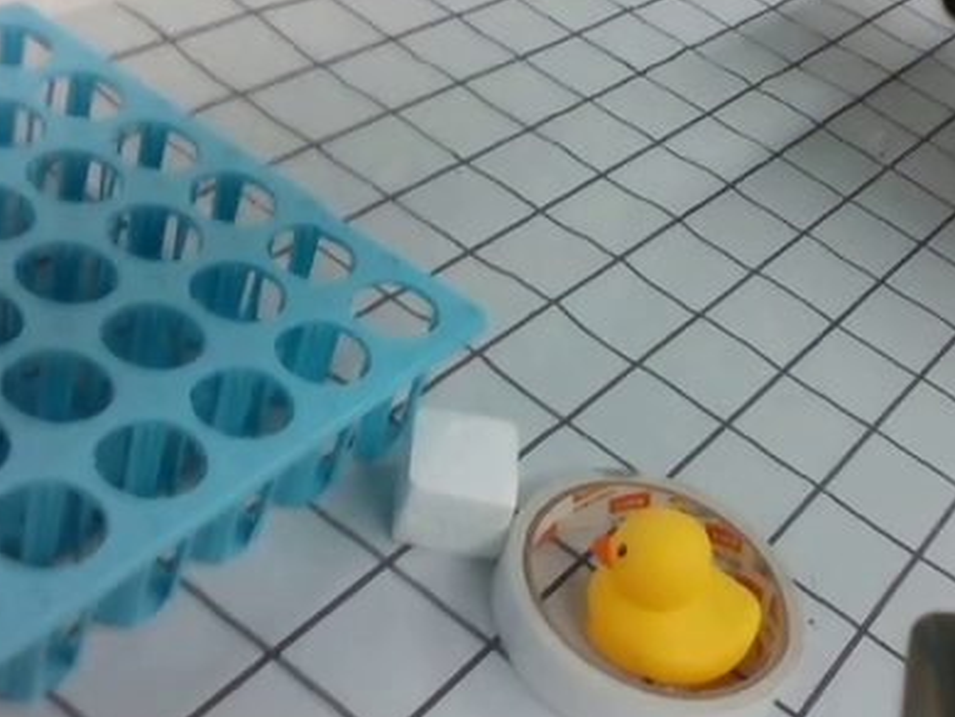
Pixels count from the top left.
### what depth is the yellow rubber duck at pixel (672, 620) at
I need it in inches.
The depth is 16.6 inches.

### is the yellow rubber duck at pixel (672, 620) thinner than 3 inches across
yes

